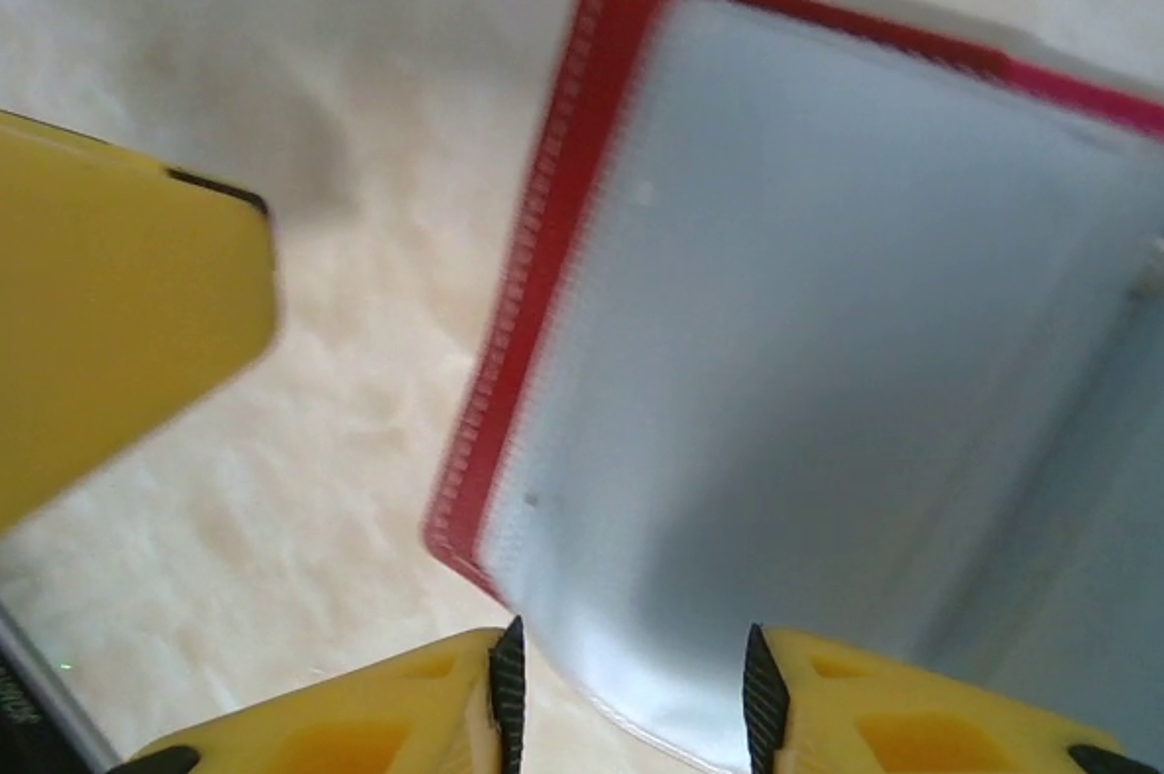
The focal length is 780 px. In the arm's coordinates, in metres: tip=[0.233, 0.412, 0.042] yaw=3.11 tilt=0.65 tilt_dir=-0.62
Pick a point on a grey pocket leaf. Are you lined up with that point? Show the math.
Grey pocket leaf: pixel (789, 386)
Where the gripper would land, going straight down: (683, 627)
Error right in the picture: about 0.013 m
Error up in the picture: about 0.033 m
Picture right, in the arm's axes = (cos(yaw), sin(yaw)) = (cos(3.11), sin(3.11)) = (-1.000, 0.032)
Picture up, in the arm's axes = (-sin(yaw), cos(yaw)) = (-0.032, -1.000)
Move = error right * picture right + error up * picture up = 0.013 * (-1.000, 0.032) + 0.033 * (-0.032, -1.000) = (-0.014, -0.033) m
Target = tip + move = (0.233, 0.412) + (-0.014, -0.033) = (0.219, 0.379) m
Distance to move = sqrt((-0.014)^2 + (-0.033)^2) = 0.036 m
Lined up (within 0.02 m)? 0.036 >= 0.02, so no
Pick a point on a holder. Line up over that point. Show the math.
Holder: pixel (571, 187)
Where the gripper would land, going straight down: (683, 627)
Error right in the picture: about -0.025 m
Error up in the picture: about 0.061 m
Picture right, in the arm's axes = (cos(yaw), sin(yaw)) = (cos(3.11), sin(3.11)) = (-1.000, 0.032)
Picture up, in the arm's axes = (-sin(yaw), cos(yaw)) = (-0.032, -1.000)
Move = error right * picture right + error up * picture up = -0.025 * (-1.000, 0.032) + 0.061 * (-0.032, -1.000) = (0.023, -0.062) m
Target = tip + move = (0.233, 0.412) + (0.023, -0.062) = (0.256, 0.350) m
Distance to move = sqrt(0.023^2 + (-0.062)^2) = 0.066 m
Lined up before moving (within 0.02 m)? 0.066 >= 0.02, so no
